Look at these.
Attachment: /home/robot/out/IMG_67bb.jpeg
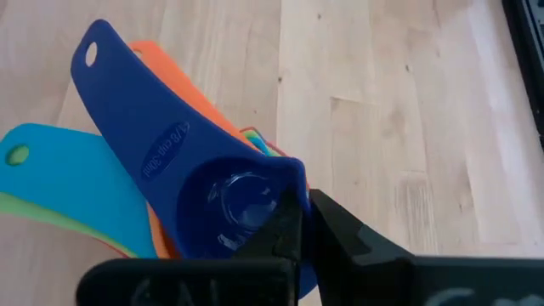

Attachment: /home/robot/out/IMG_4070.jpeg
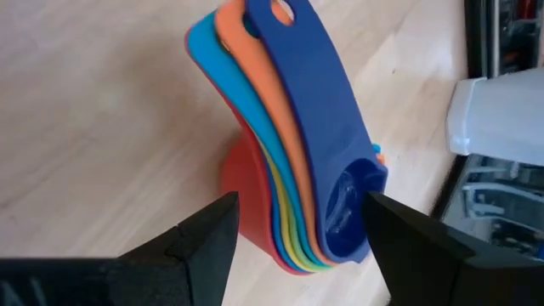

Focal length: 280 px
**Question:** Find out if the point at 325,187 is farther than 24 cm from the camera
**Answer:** No

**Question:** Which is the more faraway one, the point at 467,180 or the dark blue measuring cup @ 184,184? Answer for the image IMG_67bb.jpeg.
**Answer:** The point at 467,180

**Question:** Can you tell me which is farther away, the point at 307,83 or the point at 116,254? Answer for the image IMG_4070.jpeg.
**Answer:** The point at 116,254

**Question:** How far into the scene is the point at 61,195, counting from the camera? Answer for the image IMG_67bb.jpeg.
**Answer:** 10.5 cm

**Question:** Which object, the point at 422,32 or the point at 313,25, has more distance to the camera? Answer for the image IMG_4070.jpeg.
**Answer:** The point at 422,32

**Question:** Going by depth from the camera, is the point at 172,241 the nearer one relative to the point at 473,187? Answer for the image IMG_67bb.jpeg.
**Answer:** Yes

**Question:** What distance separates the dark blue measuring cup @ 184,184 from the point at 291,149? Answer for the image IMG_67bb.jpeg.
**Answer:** 11.9 cm

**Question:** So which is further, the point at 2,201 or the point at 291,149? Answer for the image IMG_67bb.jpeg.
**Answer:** The point at 291,149

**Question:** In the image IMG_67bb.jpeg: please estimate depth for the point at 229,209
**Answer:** 10.0 cm

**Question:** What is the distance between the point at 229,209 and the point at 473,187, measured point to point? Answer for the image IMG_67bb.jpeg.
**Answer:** 25.0 cm

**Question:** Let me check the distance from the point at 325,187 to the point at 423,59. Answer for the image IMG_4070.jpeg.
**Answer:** 30.8 cm

